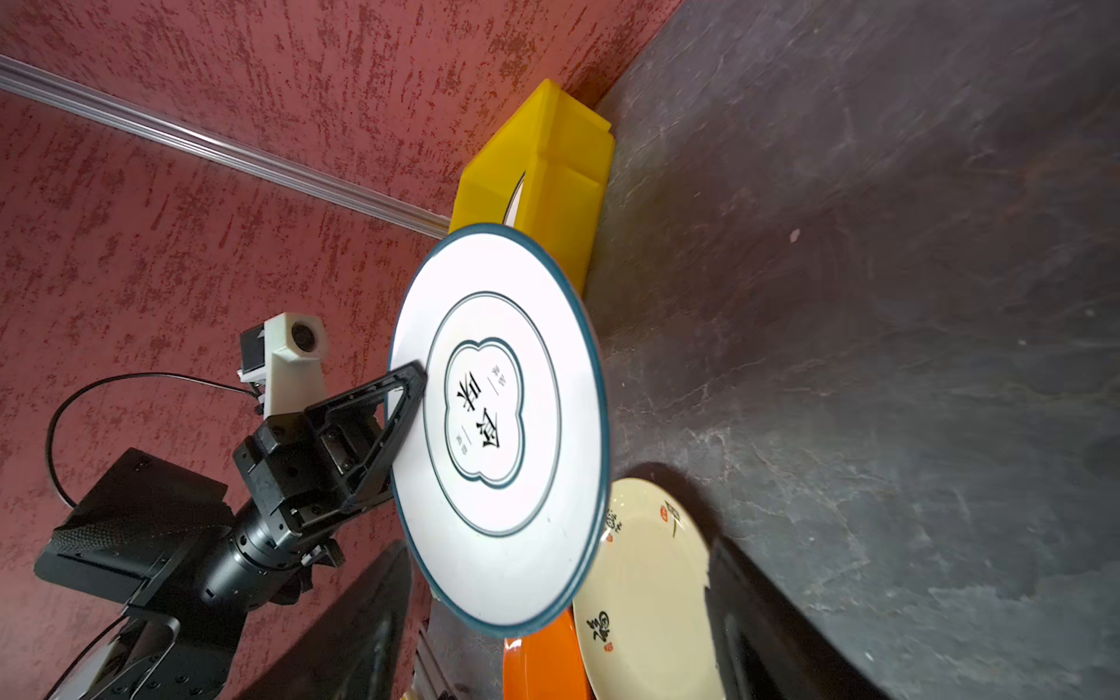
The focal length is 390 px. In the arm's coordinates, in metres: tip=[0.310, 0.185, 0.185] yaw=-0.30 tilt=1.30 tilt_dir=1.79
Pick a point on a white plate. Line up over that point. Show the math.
White plate: at (503, 460)
Where the gripper would land: (900, 568)
Offset right in the image ≈ -0.084 m
Offset up in the image ≈ 0.044 m
Image right, in the arm's axes = (cos(yaw), sin(yaw)) = (cos(-0.30), sin(-0.30)) = (0.955, -0.296)
Image up, in the arm's axes = (-sin(yaw), cos(yaw)) = (0.296, 0.955)
Move = offset right × image right + offset up × image up = -0.084 × (0.955, -0.296) + 0.044 × (0.296, 0.955) = (-0.067, 0.067) m
Target = tip + move = (0.310, 0.185) + (-0.067, 0.067) = (0.243, 0.252) m
Distance to move = √((-0.067)² + 0.067²) = 0.095 m
Lined up before moving (within 0.02 m)? 0.095 ≥ 0.02, so no
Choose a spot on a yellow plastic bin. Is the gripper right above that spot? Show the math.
Yellow plastic bin: at (534, 181)
Where the gripper would land: (900, 568)
Offset right in the image ≈ -0.142 m
Offset up in the image ≈ 0.315 m
Image right, in the arm's axes = (cos(yaw), sin(yaw)) = (cos(-0.30), sin(-0.30)) = (0.955, -0.296)
Image up, in the arm's axes = (-sin(yaw), cos(yaw)) = (0.296, 0.955)
Move = offset right × image right + offset up × image up = -0.142 × (0.955, -0.296) + 0.315 × (0.296, 0.955) = (-0.042, 0.343) m
Target = tip + move = (0.310, 0.185) + (-0.042, 0.343) = (0.268, 0.528) m
Distance to move = √((-0.042)² + 0.343²) = 0.346 m
Lined up (within 0.02 m)? 0.346 ≥ 0.02, so no
